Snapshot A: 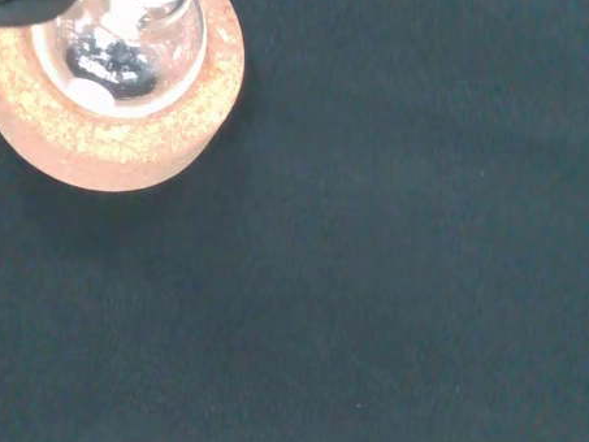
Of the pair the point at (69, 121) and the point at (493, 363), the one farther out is the point at (493, 363).
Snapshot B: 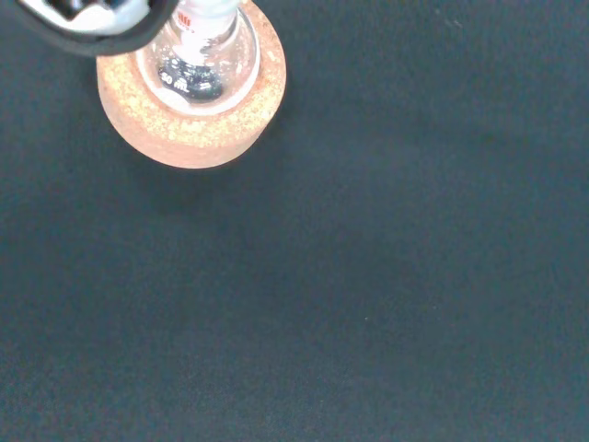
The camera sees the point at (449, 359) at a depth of twenty-eight centimetres.
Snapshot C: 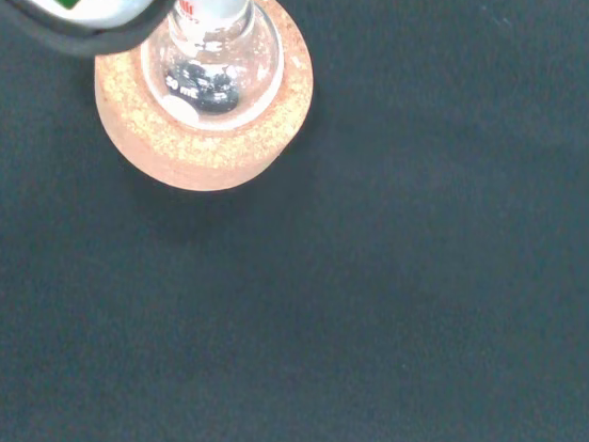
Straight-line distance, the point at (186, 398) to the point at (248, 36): thirteen centimetres.
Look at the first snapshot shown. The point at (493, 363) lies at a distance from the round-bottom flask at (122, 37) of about seventeen centimetres.
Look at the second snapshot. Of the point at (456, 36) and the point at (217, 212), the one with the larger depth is the point at (456, 36).
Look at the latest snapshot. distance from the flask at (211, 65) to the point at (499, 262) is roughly fifteen centimetres
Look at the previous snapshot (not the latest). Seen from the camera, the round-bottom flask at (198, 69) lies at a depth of twenty-three centimetres.
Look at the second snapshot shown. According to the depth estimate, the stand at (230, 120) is twenty-three centimetres from the camera.
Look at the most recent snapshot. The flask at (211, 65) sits twenty-two centimetres from the camera.
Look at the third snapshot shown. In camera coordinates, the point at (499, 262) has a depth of twenty-nine centimetres.
